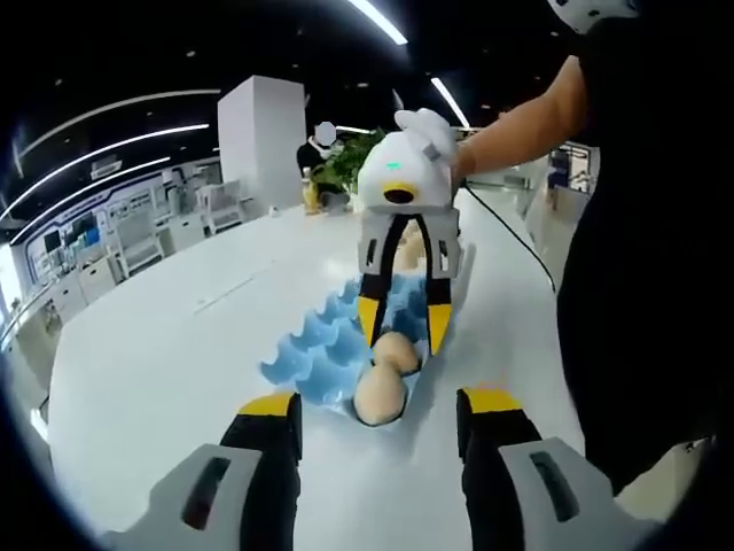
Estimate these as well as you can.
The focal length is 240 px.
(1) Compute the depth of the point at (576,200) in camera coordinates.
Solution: 3386 millimeters.
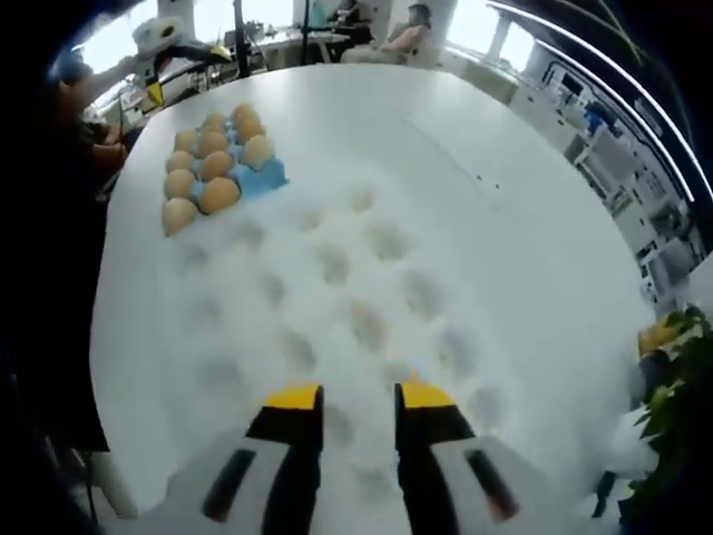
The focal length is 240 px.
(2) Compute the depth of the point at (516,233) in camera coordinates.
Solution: 249 millimeters.
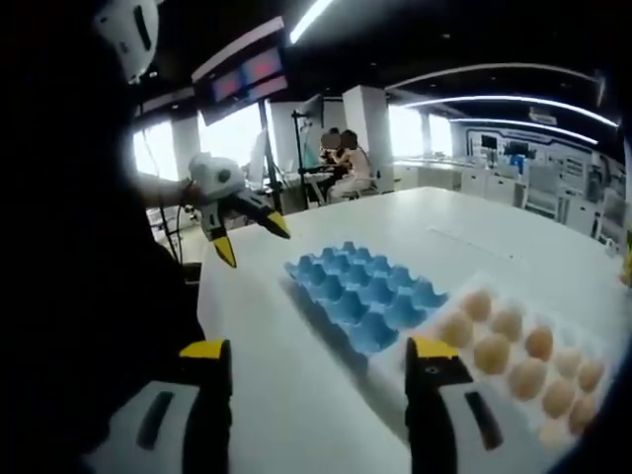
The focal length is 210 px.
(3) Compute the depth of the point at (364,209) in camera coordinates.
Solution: 739 millimeters.
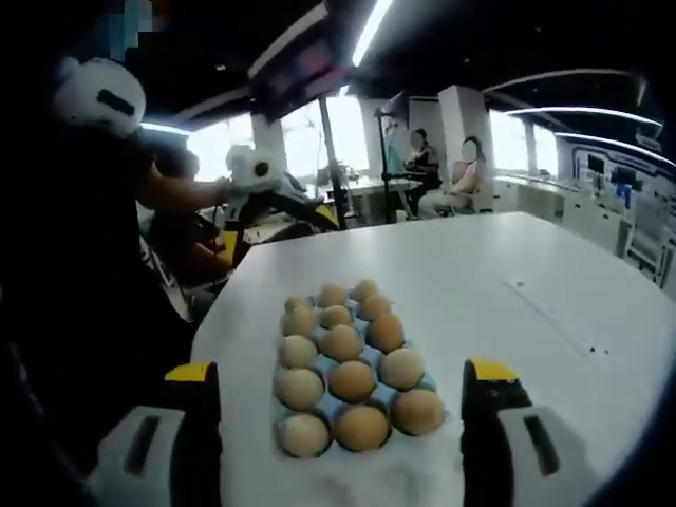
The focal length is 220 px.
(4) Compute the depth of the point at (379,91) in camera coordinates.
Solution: 3387 millimeters.
